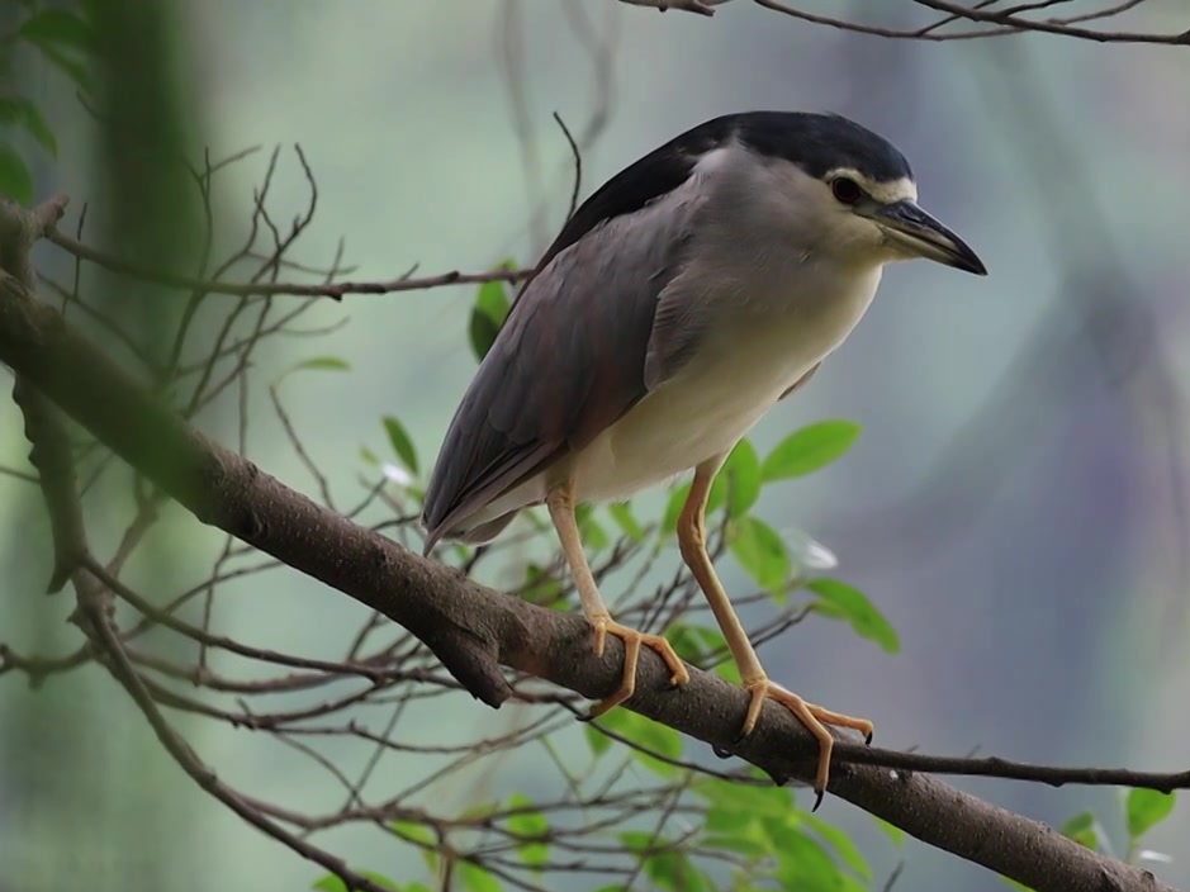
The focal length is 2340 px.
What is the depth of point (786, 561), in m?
1.51
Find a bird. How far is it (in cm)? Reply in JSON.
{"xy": [678, 350], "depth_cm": 138.7}
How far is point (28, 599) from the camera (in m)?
0.61
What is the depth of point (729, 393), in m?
1.41
